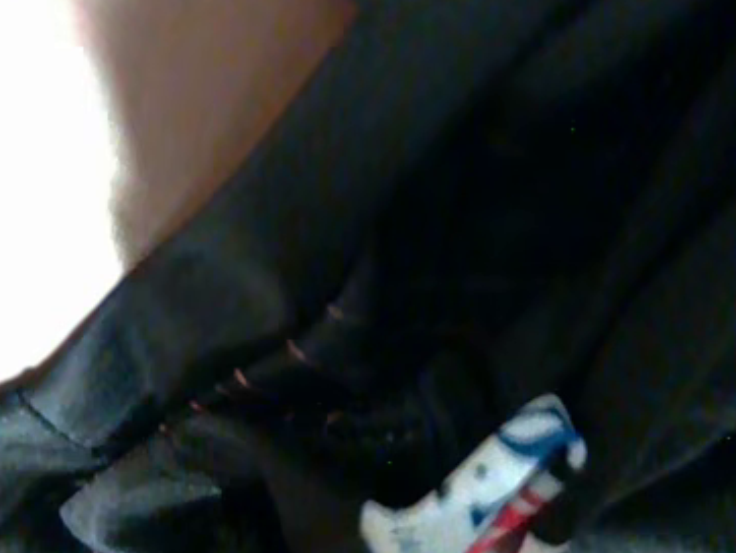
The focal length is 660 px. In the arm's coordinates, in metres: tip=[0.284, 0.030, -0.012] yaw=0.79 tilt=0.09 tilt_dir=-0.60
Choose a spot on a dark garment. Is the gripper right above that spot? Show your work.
Dark garment: pixel (612, 190)
Going straight down, the gripper lands at: (343, 517)
Offset right in the image ≈ 0.033 m
Offset up in the image ≈ 0.046 m
Image right, in the arm's axes = (cos(yaw), sin(yaw)) = (cos(0.79), sin(0.79)) = (0.704, 0.710)
Image up, in the arm's axes = (-sin(yaw), cos(yaw)) = (-0.710, 0.704)
Move = offset right · image right + offset up · image up = 0.033 · (0.704, 0.710) + 0.046 · (-0.710, 0.704) = (-0.009, 0.056) m
Target = tip + move = (0.284, 0.030) + (-0.009, 0.056) = (0.275, 0.086) m
Distance to move = √((-0.009)² + 0.056²) = 0.057 m
Lined up (within 0.02 m)? 0.057 ≥ 0.02, so no
